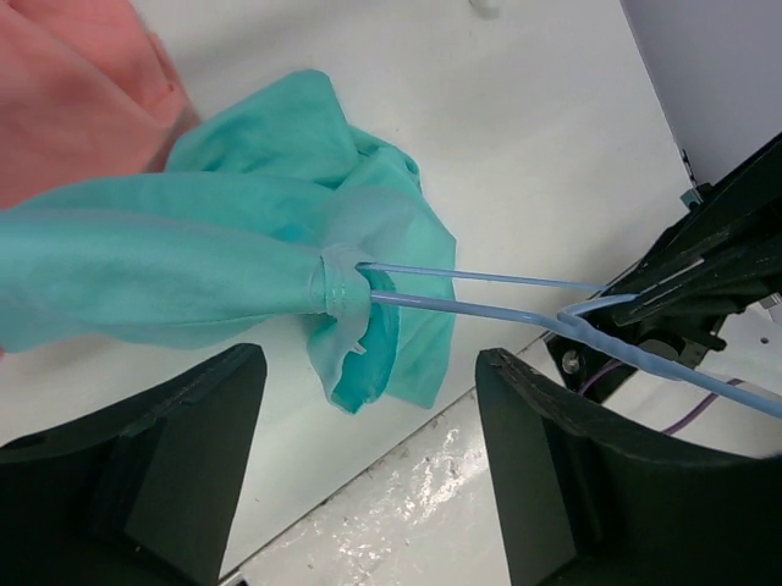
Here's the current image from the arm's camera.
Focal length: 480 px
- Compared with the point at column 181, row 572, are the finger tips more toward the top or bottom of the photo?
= top
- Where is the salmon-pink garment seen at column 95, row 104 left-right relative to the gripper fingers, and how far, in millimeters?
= left by 228
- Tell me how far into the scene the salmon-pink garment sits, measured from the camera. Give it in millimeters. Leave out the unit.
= 377
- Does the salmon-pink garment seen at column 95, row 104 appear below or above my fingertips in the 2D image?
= above
